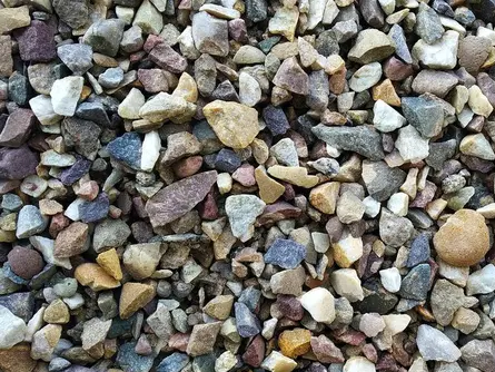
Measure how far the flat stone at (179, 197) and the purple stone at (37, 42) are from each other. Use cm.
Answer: 9.7 centimeters
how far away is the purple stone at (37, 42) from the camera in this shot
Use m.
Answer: 0.443 meters
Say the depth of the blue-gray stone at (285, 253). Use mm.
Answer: 447 millimeters
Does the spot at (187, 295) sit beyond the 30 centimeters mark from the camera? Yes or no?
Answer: yes
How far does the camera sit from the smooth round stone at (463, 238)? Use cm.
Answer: 46.1 centimeters
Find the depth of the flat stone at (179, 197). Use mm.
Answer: 444 millimeters
